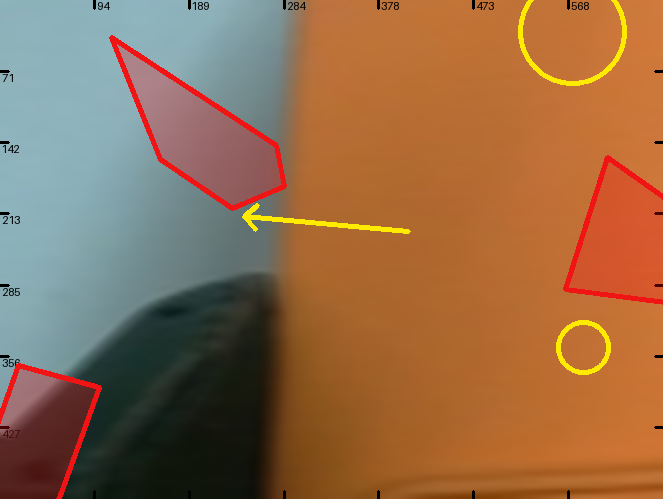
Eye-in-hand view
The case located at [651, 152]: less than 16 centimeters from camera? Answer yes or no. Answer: Yes
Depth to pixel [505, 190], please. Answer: Around 8.9 centimeters
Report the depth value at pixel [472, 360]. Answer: Around 8.4 centimeters
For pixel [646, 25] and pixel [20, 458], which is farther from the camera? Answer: Pixel [646, 25]
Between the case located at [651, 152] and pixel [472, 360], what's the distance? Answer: Around 2.4 centimeters
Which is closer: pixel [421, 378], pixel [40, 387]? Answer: Pixel [421, 378]
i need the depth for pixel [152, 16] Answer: Around 21.3 centimeters
